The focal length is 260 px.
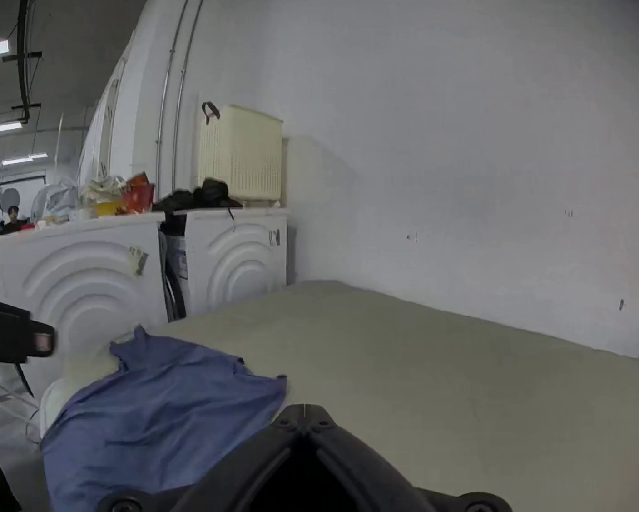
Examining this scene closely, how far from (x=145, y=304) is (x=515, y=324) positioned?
1352 millimetres

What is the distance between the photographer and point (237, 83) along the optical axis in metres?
1.571

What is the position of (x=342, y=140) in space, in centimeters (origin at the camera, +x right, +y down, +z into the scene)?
(11.2, -56.5, 118.8)

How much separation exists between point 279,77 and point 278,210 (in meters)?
0.905

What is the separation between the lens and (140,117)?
4.125 feet

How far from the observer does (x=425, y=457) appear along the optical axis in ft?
0.906

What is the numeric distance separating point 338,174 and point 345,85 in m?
0.476

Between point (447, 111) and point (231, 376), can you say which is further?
point (447, 111)

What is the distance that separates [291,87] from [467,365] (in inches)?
61.46

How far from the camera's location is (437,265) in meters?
1.000

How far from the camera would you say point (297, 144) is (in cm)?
134.0

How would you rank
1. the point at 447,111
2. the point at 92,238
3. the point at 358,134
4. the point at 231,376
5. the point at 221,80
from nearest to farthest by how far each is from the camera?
the point at 231,376 < the point at 92,238 < the point at 447,111 < the point at 358,134 < the point at 221,80

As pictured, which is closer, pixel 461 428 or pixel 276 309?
pixel 461 428

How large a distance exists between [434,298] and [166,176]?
1.726m

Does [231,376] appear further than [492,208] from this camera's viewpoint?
No

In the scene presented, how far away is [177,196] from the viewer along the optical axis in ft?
3.100

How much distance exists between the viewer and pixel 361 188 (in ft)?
3.823

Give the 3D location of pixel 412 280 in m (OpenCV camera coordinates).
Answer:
(0.401, 0.097, 1.064)

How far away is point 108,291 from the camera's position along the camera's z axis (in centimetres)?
59.3

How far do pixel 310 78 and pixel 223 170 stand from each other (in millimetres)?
741

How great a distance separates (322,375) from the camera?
490mm

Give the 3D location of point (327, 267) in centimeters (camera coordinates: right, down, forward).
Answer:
(4.2, 5.8, 131.3)

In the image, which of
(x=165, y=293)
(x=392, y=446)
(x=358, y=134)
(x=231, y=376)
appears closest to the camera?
(x=392, y=446)
